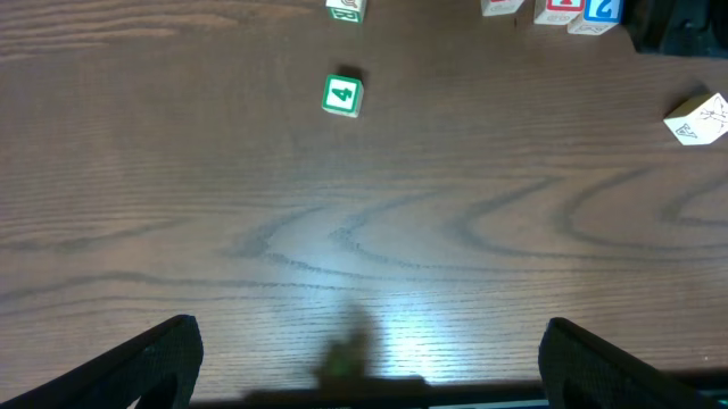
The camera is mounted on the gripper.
Along the direction of approach, how far does the block at pixel (345,90) lie ahead of the tips? Answer in cm.
=> 25.9cm more.
How far vertically does the block at pixel (345,90) sit from the gripper's forward line, in the gripper's own frame? Answer in cm.
=> Go 2.1cm up.
If the gripper were to line up with the block at pixel (345,90), would it shift left or right?
=> left
